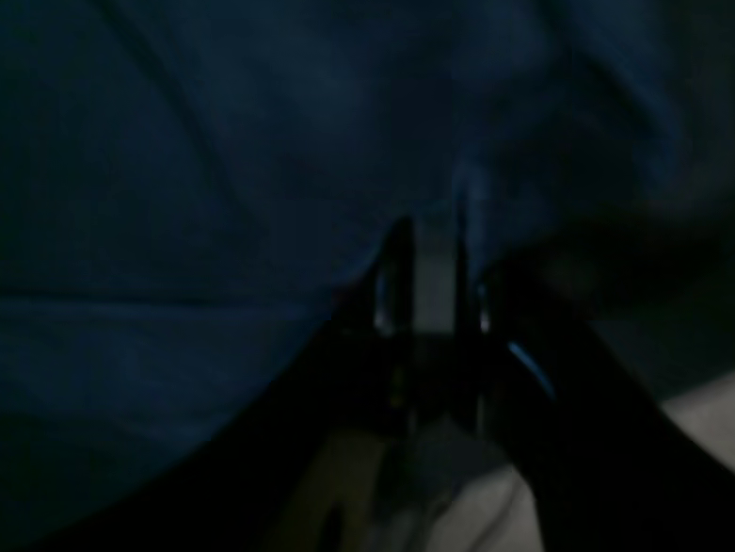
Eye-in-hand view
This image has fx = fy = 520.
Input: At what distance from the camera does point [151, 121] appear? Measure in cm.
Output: 17.3 centimetres
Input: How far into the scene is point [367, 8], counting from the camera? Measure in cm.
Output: 14.4 centimetres
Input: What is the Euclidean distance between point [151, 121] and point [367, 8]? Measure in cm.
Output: 7.6 centimetres
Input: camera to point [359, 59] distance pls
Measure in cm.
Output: 15.0 centimetres
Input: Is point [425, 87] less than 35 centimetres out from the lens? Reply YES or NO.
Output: YES
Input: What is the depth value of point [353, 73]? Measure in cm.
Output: 15.2 centimetres
